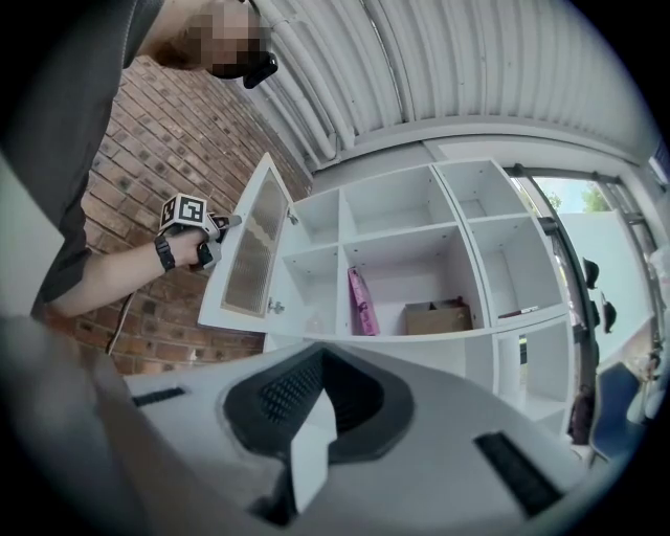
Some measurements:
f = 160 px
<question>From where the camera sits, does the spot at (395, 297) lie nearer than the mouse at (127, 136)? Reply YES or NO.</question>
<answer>Can't see any mouse</answer>
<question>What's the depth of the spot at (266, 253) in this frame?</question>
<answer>About 561 mm</answer>
